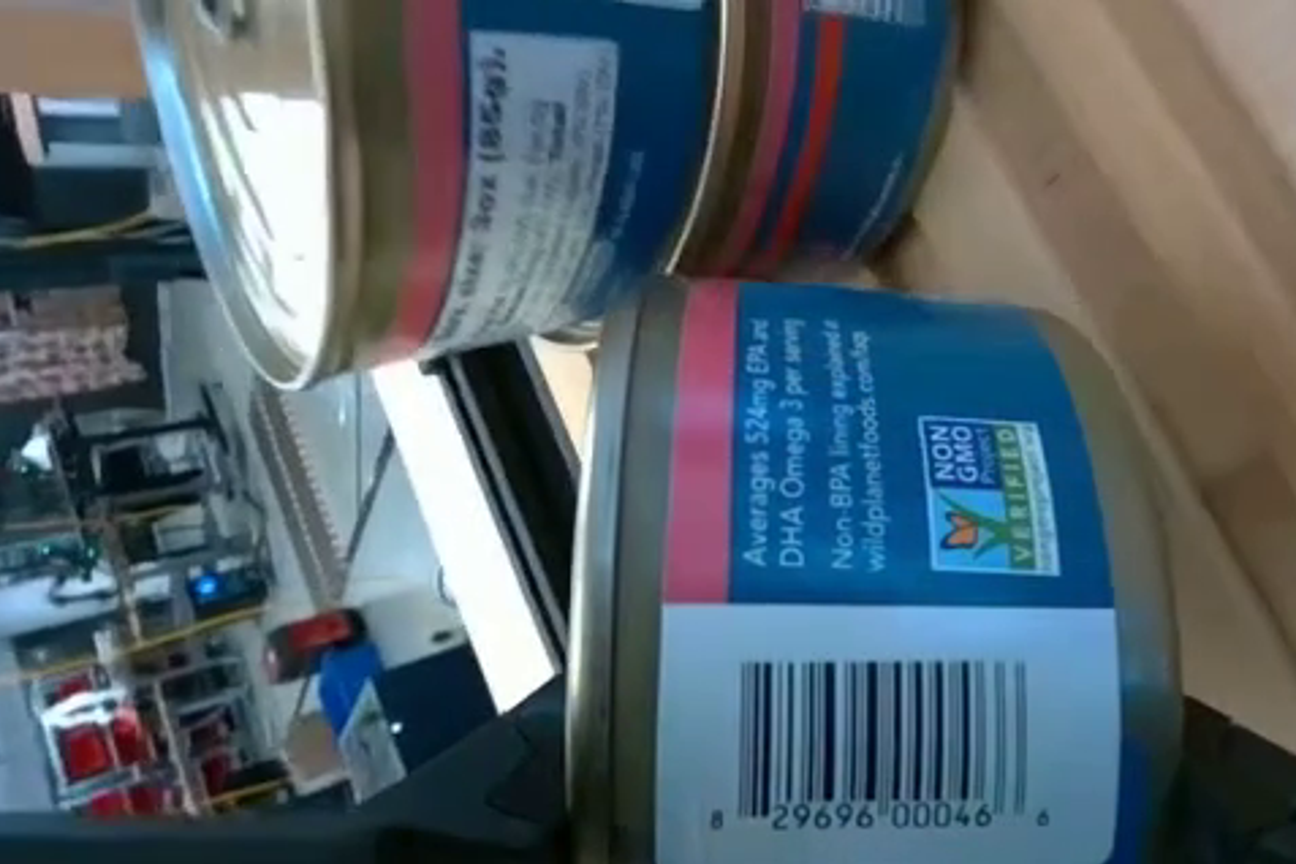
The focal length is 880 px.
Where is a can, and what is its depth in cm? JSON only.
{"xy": [876, 715], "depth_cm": 6.2}
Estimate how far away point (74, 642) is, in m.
3.958
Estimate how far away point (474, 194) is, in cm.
8.7
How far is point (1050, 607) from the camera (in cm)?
6.6
